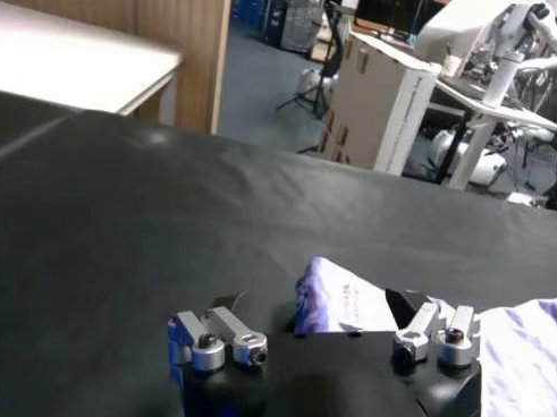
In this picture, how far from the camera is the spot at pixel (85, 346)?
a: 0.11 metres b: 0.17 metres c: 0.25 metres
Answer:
c
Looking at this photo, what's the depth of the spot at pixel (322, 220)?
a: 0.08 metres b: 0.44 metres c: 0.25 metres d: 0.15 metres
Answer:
b
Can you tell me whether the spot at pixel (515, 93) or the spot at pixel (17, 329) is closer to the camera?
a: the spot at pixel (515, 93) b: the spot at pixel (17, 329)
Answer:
b
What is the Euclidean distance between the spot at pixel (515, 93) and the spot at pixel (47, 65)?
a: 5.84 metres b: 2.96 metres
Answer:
b
